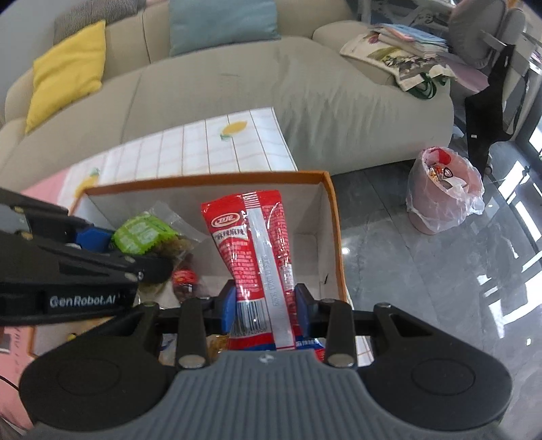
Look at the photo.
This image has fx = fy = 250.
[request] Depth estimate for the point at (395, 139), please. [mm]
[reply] 649
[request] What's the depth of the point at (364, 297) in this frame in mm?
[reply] 660
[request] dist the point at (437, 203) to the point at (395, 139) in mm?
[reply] 222
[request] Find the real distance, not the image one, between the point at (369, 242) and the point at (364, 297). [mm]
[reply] 181
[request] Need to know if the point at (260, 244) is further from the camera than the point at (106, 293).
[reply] yes
